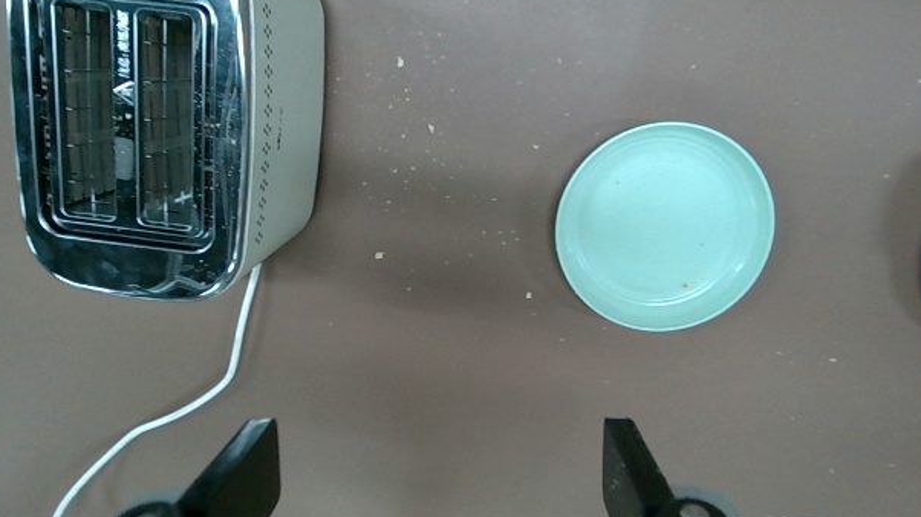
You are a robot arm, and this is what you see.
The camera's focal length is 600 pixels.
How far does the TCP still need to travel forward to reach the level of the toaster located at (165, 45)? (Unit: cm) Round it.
24 cm in the pointing direction.
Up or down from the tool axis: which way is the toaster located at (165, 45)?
The gripper should go up.
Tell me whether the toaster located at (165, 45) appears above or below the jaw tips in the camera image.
In the camera image, the toaster located at (165, 45) is above the jaw tips.
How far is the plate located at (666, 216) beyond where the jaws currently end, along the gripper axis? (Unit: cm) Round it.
The plate located at (666, 216) is 40 cm ahead.
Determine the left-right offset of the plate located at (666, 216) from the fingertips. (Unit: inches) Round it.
Estimate: 7 in to the right.
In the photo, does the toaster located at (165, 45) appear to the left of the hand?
Yes
